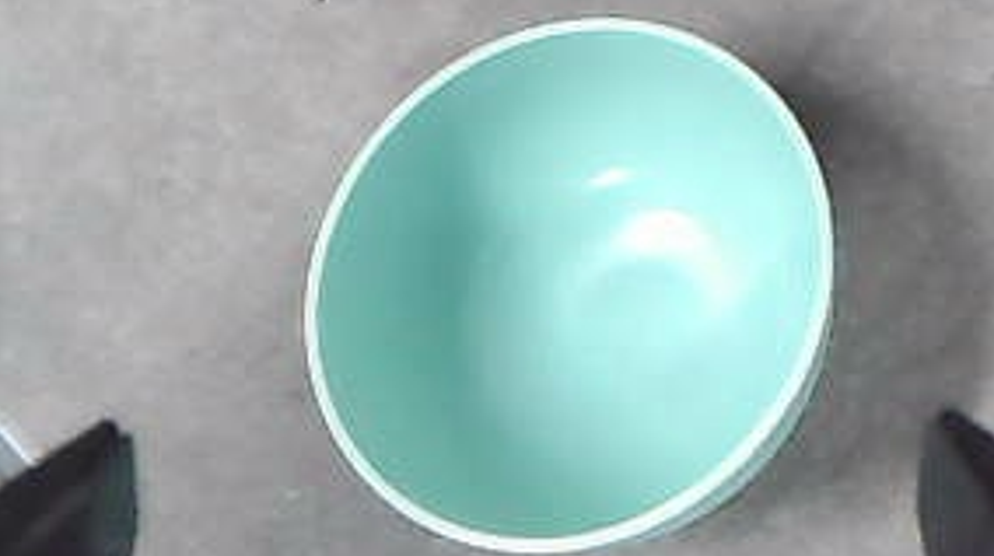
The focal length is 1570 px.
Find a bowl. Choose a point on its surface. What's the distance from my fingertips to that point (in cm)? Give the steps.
Where the fingertips would meet: pixel (537, 468), depth ~ 12.3 cm
Bowl: pixel (572, 267), depth ~ 39.0 cm
Ahead = object depth - fingertip depth = 39.0 - 12.3 = 26.7 cm
Right of the fingertips ~ 1.1 cm
Down from the fingertips ~ 1.4 cm
Straight-line distance = sqrt(ahead**2 + right**2 + down**2) = sqrt(26.7**2 + 1.1**2 + 1.4**2) = 26.8 cm
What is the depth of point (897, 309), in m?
0.361
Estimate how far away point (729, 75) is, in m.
0.341
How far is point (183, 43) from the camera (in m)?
0.477
